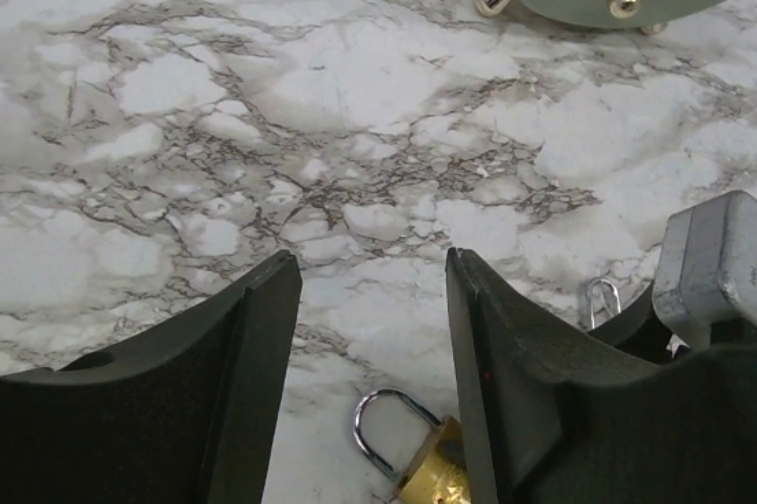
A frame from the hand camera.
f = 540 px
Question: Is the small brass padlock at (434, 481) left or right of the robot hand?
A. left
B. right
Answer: B

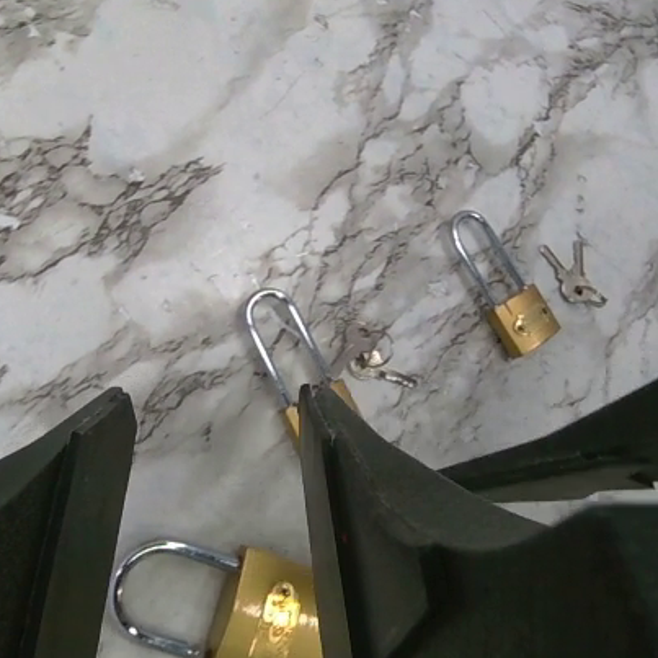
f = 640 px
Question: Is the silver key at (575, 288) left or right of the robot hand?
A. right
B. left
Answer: A

